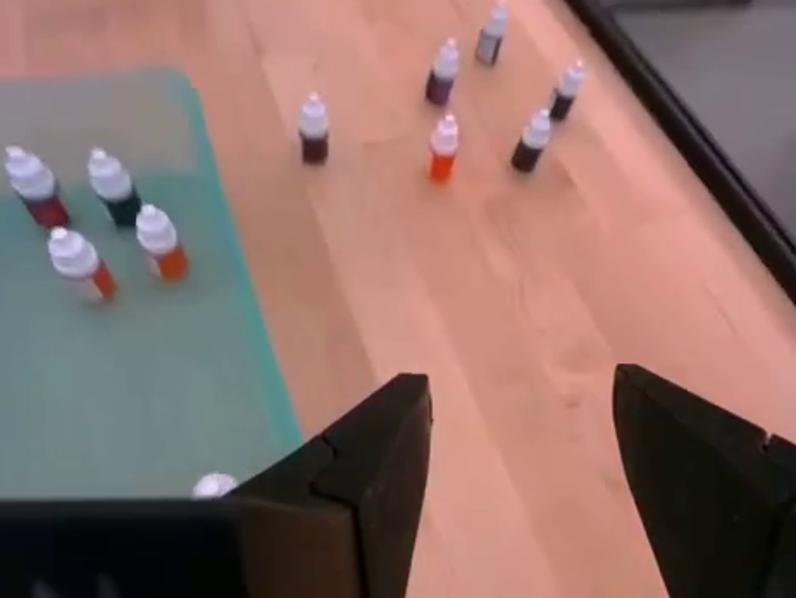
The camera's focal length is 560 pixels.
1. If some code reports x(the small food coloring bottle at <159, 238>) > x(the orange bottle at <445, 135>) for this photo, which way across the image, right or left, does its x-axis run?
Left
2. If a flashlight at the small food coloring bottle at <159, 238> were aimed straight at the orange bottle at <445, 135>, which way across the photo would its beam point, right or left?
Right
